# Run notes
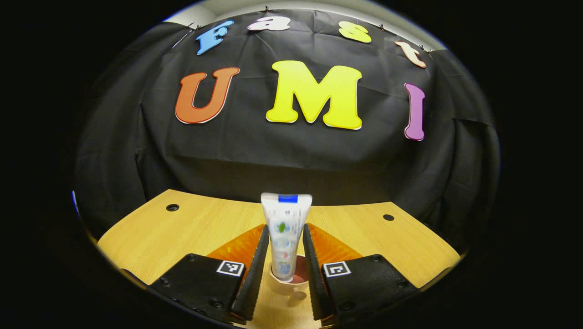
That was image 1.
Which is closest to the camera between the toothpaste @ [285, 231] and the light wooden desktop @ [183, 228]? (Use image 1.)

the toothpaste

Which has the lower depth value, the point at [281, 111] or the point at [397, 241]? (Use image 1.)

the point at [397, 241]

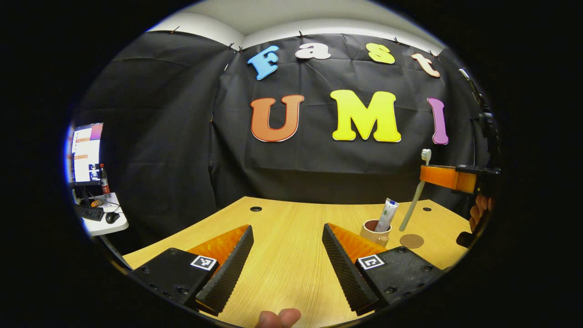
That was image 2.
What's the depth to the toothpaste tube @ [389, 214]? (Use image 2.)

9.6 inches

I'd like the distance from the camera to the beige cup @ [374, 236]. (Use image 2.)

9.4 inches

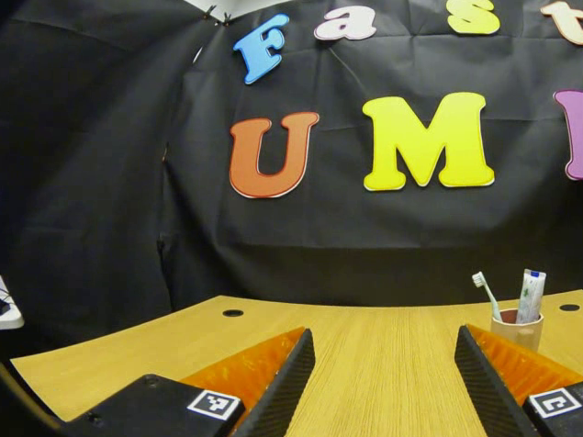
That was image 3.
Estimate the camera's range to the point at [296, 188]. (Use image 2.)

27.6 inches

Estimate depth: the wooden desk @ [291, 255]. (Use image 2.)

11.4 inches

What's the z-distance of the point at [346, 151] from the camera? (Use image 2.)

24.6 inches

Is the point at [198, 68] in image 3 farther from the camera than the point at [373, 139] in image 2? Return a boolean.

true

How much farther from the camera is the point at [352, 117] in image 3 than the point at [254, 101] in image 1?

4.1 inches

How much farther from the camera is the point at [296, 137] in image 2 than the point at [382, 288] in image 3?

5.8 inches

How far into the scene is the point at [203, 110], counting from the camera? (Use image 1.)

18.0 inches

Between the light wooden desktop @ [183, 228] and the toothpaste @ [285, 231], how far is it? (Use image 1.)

14.2 inches

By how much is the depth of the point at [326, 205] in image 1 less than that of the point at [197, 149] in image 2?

5.0 inches

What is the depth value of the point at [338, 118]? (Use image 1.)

18.2 inches

